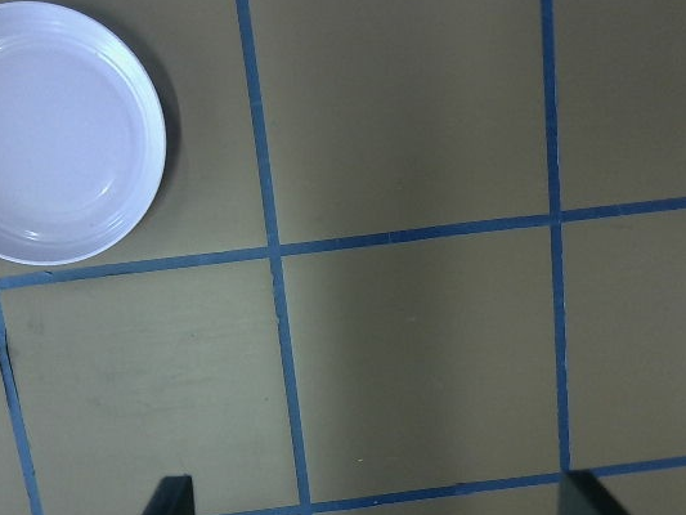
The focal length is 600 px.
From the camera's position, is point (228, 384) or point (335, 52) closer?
point (335, 52)

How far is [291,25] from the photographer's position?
0.48 m

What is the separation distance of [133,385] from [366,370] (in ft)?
0.67

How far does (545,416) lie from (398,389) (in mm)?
136

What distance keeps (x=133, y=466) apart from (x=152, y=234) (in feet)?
0.69

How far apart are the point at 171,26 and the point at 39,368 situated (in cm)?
30.9

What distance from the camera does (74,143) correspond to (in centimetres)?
47.7

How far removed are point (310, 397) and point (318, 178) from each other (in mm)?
191

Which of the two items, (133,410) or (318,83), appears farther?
(133,410)

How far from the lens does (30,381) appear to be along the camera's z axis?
1.665 ft

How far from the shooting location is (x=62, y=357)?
50.6cm

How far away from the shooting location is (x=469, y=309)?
51.9cm

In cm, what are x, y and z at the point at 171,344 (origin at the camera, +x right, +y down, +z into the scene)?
(-14.8, 7.5, 50.9)

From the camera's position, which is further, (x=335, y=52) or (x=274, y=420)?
(x=274, y=420)

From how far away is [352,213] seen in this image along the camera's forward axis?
0.50m

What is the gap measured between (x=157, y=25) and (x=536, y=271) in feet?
1.22

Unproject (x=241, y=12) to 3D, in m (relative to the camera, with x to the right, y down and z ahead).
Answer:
(-0.080, -0.194, 0.472)

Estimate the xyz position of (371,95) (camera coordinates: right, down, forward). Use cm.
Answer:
(2.3, -13.1, 48.7)

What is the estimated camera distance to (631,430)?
54.5 cm

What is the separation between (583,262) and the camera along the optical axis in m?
0.52

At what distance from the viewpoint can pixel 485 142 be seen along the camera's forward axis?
0.50m
